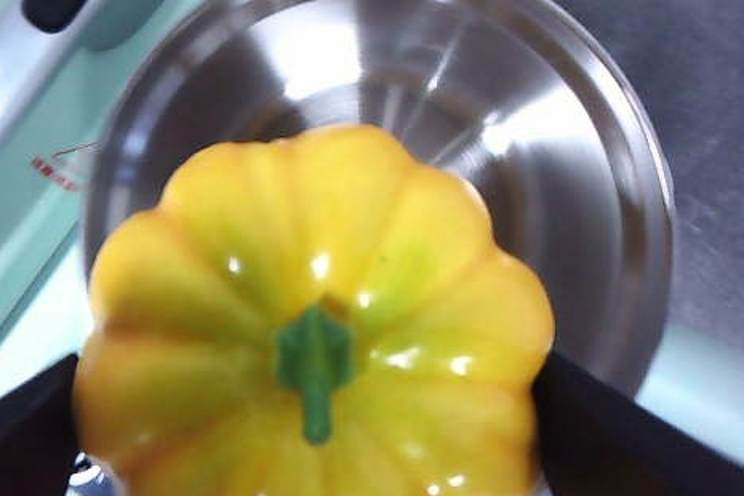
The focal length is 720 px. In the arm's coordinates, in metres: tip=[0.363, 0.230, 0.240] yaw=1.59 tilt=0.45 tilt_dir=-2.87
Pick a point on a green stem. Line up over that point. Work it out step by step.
Green stem: at (312, 344)
Where the gripper would land: (311, 375)
Offset right in the picture ≈ 0.002 m
Offset up in the picture ≈ 0.008 m
Picture right, in the arm's axes = (cos(yaw), sin(yaw)) = (cos(1.59), sin(1.59)) = (-0.019, 1.000)
Picture up, in the arm's axes = (-sin(yaw), cos(yaw)) = (-1.000, -0.019)
Move = offset right × picture right + offset up × picture up = 0.002 × (-0.019, 1.000) + 0.008 × (-1.000, -0.019) = (-0.008, 0.002) m
Target = tip + move = (0.363, 0.230) + (-0.008, 0.002) = (0.355, 0.232) m
Length of the move = √((-0.008)² + 0.002²) = 0.008 m
Lined up before the move (within 0.02 m)? 0.008 < 0.02, so yes
